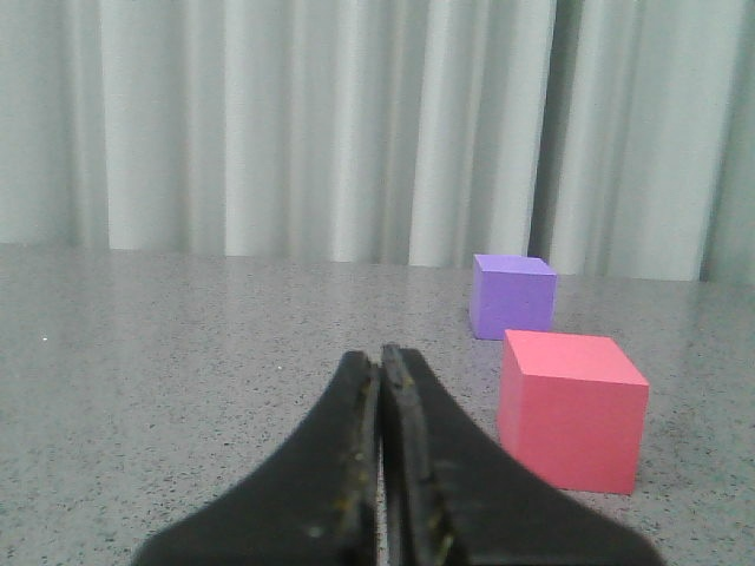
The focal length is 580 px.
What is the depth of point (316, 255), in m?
0.747
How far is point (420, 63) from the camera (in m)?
0.687
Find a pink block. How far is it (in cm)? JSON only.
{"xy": [572, 406], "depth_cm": 28.5}
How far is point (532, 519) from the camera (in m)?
0.062
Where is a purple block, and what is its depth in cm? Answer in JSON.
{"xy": [512, 285], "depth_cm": 47.7}
